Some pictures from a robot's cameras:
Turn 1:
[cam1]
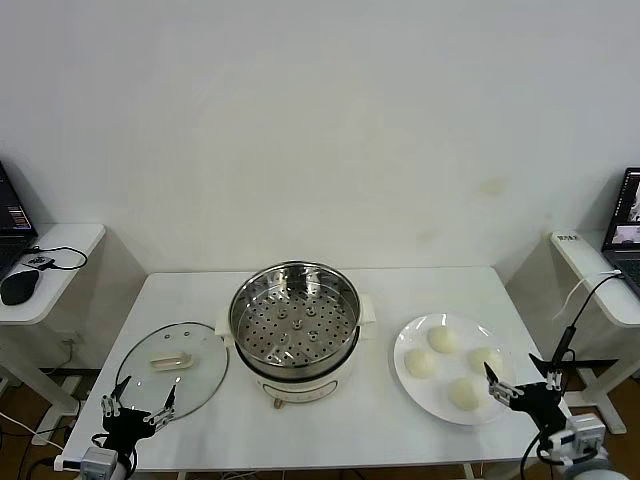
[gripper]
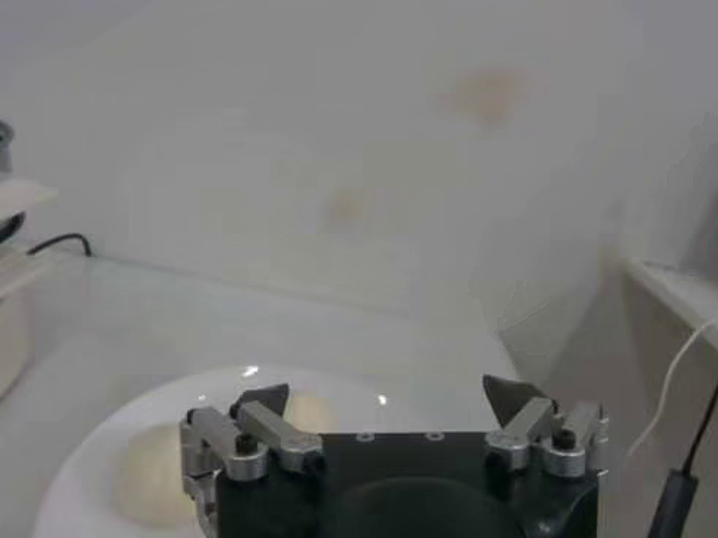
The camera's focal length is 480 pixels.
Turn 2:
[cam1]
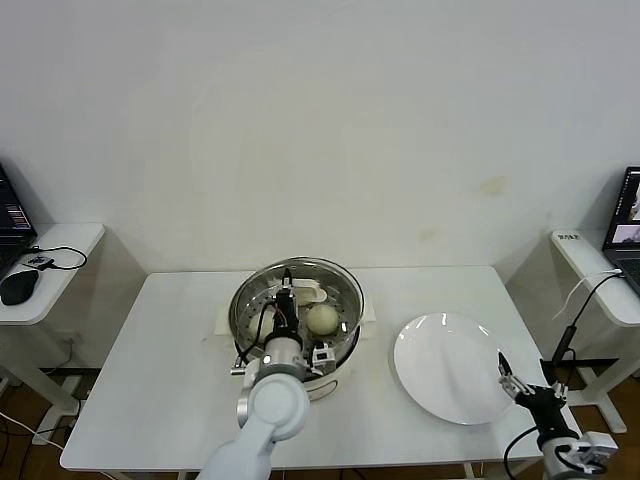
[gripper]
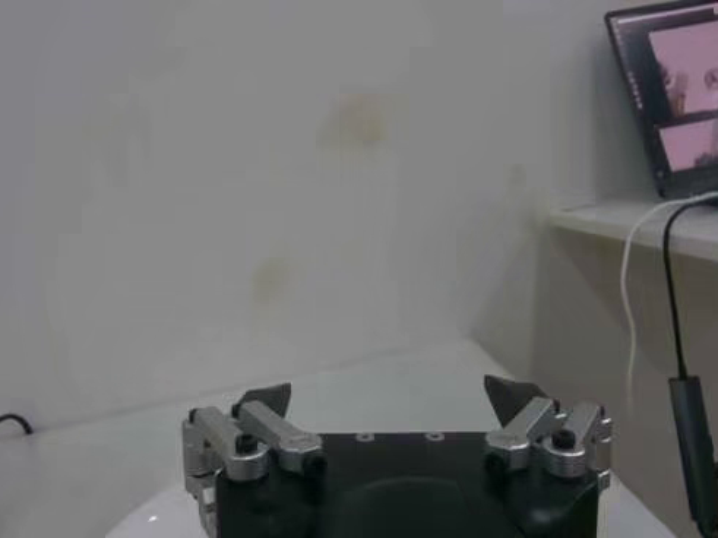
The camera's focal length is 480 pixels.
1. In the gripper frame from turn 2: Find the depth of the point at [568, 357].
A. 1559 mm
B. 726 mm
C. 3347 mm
B
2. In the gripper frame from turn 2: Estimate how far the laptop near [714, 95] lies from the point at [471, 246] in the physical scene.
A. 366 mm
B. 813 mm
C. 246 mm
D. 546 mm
A
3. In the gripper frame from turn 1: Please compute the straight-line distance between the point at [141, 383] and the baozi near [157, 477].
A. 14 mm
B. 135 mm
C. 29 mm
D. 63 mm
B
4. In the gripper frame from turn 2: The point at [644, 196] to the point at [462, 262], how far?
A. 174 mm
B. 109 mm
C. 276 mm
C
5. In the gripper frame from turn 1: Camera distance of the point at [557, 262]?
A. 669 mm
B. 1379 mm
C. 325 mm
A
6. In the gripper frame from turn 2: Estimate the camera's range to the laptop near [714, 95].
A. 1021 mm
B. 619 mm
B
